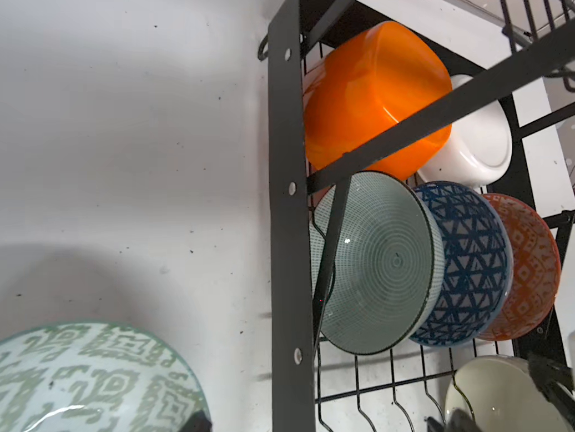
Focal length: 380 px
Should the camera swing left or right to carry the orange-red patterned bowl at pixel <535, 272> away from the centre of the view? left
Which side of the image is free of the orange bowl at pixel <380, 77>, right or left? left
